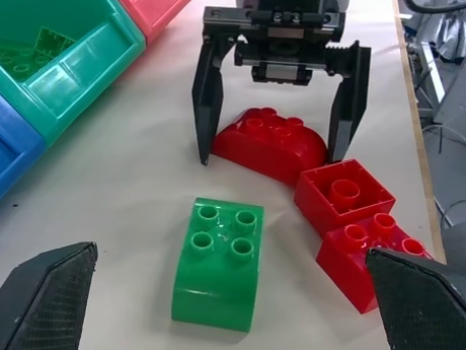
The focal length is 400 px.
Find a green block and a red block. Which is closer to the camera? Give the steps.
Green block: pixel (217, 278), depth ≈ 15.7 cm
Red block: pixel (266, 143), depth ≈ 21.8 cm
Comparison: 15.7 < 21.8
Closer to the camera: green block
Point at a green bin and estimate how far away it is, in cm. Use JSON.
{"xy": [50, 47], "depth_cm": 26.4}
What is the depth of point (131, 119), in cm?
25.8
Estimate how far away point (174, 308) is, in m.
0.161
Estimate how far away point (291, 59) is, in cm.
21.9
